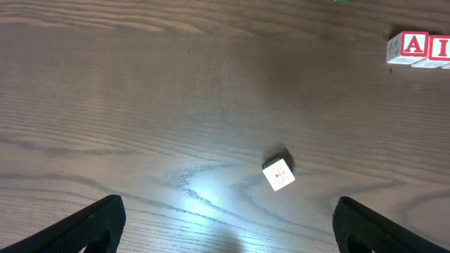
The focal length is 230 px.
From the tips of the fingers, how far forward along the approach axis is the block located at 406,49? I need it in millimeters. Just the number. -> 210
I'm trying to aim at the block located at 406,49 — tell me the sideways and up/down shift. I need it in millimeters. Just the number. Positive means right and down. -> (213, -37)
